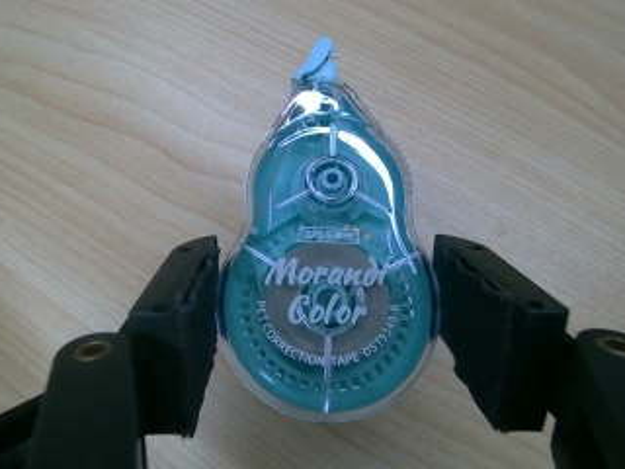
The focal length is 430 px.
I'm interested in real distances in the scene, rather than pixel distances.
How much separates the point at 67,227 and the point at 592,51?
9.22 inches

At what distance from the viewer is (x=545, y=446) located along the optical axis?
0.146 metres

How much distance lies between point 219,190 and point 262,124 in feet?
0.110

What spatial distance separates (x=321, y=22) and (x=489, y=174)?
99mm

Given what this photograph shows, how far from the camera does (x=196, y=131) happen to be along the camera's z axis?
0.559 feet

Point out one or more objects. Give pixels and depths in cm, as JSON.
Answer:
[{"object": "teal correction tape dispenser", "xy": [325, 264], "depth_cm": 8.1}]

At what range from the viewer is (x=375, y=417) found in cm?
14.6

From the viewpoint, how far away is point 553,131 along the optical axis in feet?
0.597

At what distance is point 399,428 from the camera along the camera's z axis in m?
0.145

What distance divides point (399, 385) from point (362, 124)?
5.3 cm

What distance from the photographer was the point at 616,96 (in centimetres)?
18.9

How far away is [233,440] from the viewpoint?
0.459ft

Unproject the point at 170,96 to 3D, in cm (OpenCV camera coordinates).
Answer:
(-5.9, -5.8, 17.4)

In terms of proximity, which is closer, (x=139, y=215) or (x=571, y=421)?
(x=571, y=421)

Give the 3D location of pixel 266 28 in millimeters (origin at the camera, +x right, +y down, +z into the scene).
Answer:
(-20, -91, 187)

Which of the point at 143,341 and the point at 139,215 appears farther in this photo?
the point at 139,215

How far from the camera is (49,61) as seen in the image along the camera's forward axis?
17.5 cm

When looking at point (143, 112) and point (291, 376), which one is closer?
point (291, 376)
